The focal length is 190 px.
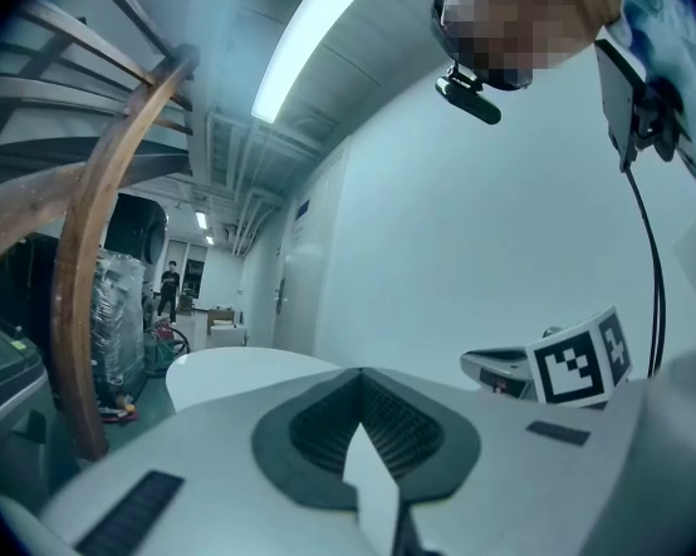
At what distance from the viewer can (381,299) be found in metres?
0.618

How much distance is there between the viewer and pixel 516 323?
0.301m

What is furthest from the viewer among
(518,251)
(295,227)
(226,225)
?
(226,225)

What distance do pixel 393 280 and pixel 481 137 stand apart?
0.502 metres

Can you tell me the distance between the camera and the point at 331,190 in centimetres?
102.0

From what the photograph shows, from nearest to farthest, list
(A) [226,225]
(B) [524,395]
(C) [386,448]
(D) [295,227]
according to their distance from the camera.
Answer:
(C) [386,448], (B) [524,395], (D) [295,227], (A) [226,225]

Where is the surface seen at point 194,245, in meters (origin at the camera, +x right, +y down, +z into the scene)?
(-2.307, -0.494, 2.432)

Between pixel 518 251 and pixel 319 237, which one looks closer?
pixel 518 251

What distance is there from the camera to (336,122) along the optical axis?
1131mm

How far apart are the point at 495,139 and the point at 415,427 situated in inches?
24.89

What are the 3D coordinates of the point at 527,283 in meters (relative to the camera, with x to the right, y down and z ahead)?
(0.363, 0.009, 0.295)

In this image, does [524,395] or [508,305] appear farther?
[508,305]

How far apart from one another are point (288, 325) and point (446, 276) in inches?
42.75

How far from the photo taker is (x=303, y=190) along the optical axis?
1.385 m

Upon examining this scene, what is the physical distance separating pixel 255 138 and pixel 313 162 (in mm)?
467

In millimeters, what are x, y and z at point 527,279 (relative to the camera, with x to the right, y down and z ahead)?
(364, 1, 296)

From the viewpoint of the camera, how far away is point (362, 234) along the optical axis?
74.1 centimetres

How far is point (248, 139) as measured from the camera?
43.66 inches

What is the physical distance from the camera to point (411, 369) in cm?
48.3

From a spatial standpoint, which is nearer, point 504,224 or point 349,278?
point 504,224

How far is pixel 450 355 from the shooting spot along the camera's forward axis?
40.4 cm

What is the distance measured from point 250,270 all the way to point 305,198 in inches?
71.49

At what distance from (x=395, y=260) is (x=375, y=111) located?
85.0 cm
